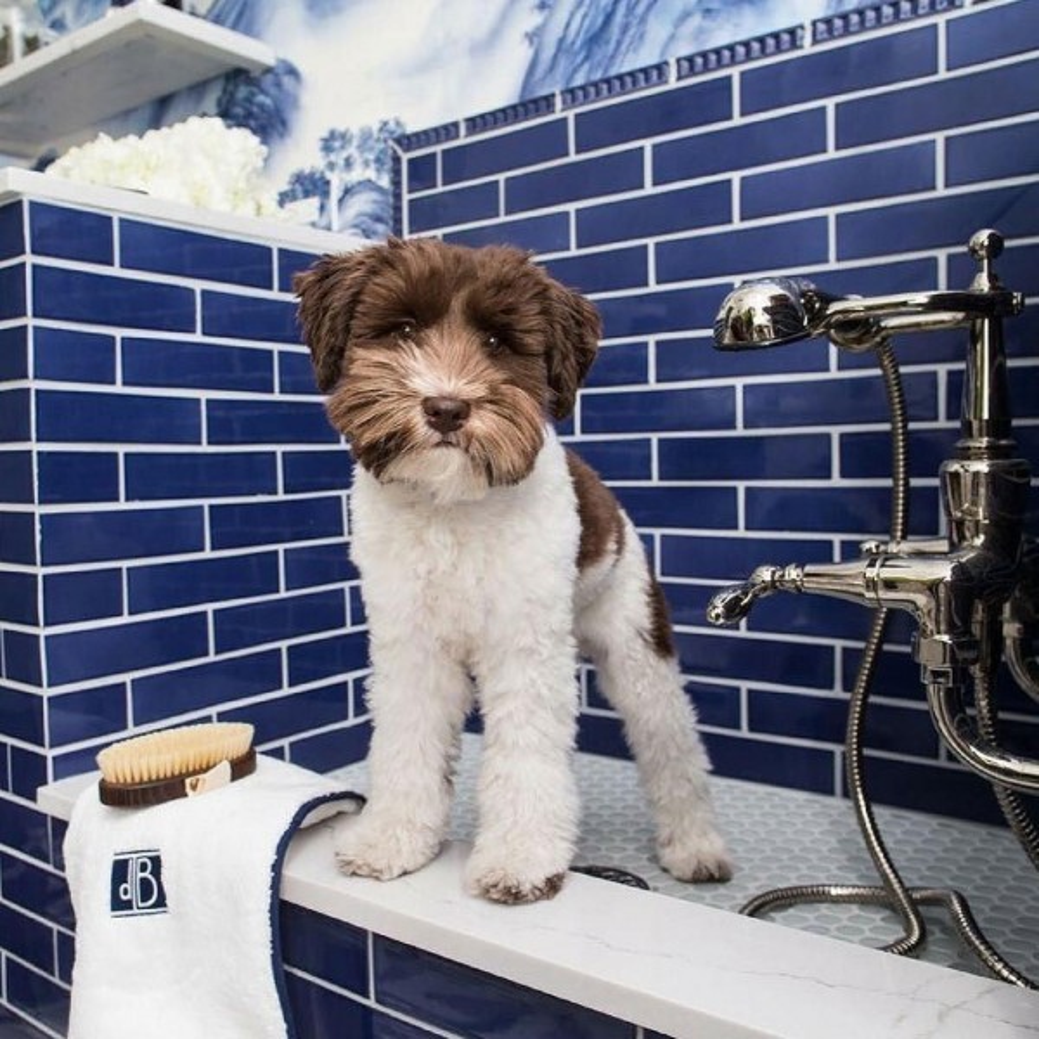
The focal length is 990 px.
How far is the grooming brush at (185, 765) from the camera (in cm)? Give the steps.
Edge pixels: (98, 781), (255, 750)
Real size parallel to the image plane: about 17.4 cm
Size in pixels = sqrt((255 - 98)^2 + (781 - 750)^2) = 160 px
Depth = focal length * real size / size in pixels = 990 * 17.4 / 160 = 107.7 cm
